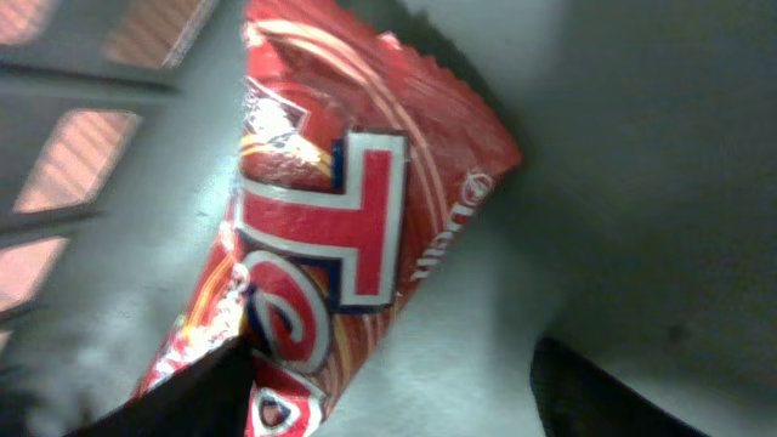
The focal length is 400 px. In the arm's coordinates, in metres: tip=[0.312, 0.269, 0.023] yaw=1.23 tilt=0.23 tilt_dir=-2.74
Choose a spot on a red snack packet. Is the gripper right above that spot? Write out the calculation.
Red snack packet: pixel (379, 151)
Going straight down, the gripper lands at: (392, 342)
Gap right in the image ≈ 0.000 m
Gap up in the image ≈ 0.051 m
Image right, in the arm's axes = (cos(yaw), sin(yaw)) = (cos(1.23), sin(1.23)) = (0.334, 0.942)
Image up, in the arm's axes = (-sin(yaw), cos(yaw)) = (-0.942, 0.334)
Move = gap right * image right + gap up * image up = 0.000 * (0.334, 0.942) + 0.051 * (-0.942, 0.334) = (-0.048, 0.017) m
Goal = tip + move = (0.312, 0.269) + (-0.048, 0.017) = (0.264, 0.286) m
Length of the move = sqrt((-0.048)^2 + 0.017^2) = 0.051 m
Lined up (within 0.02 m)? 0.051 >= 0.02, so no
